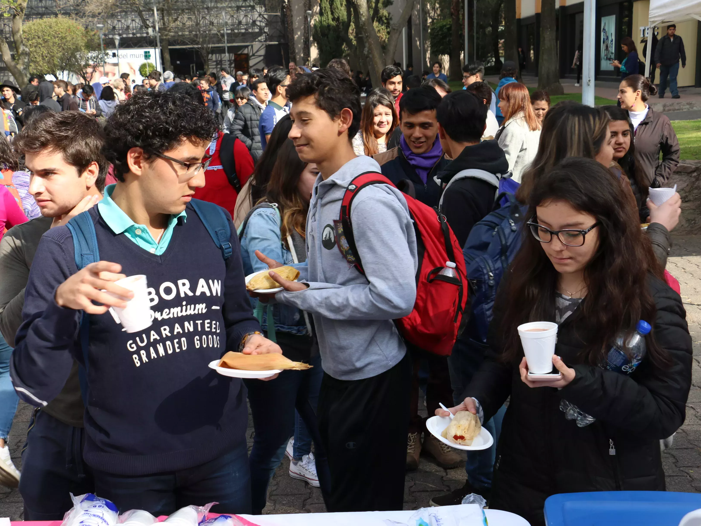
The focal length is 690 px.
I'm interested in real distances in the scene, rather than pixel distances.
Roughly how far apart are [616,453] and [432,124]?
10.1 feet

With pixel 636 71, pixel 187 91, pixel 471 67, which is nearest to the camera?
pixel 187 91

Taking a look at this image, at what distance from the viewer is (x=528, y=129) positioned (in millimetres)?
6560

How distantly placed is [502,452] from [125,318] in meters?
1.36

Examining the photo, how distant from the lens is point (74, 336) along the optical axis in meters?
1.95

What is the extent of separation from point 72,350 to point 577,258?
1611mm

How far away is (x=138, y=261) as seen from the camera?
2080mm

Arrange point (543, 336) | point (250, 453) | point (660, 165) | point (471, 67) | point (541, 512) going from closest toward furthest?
point (543, 336), point (541, 512), point (250, 453), point (660, 165), point (471, 67)

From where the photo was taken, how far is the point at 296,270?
9.31ft

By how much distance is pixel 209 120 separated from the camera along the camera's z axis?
2.21 m

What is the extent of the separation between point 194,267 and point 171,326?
0.20m

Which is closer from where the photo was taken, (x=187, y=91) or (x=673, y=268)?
(x=187, y=91)

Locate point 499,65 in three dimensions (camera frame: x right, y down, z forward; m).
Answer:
(8.58, -11.42, 39.88)

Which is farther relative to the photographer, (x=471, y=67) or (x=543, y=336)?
(x=471, y=67)

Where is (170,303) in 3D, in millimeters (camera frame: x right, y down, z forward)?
(-556, 125, 2100)

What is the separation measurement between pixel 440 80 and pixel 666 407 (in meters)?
6.89

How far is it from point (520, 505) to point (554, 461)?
0.20m

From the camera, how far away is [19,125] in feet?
51.2

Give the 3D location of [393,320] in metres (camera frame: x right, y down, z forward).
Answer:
(0.17, 0.23, 2.79)

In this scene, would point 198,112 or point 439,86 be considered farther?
point 439,86

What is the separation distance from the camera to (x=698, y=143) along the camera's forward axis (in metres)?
11.0

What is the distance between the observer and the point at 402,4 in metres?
52.9

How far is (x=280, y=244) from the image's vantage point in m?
3.42
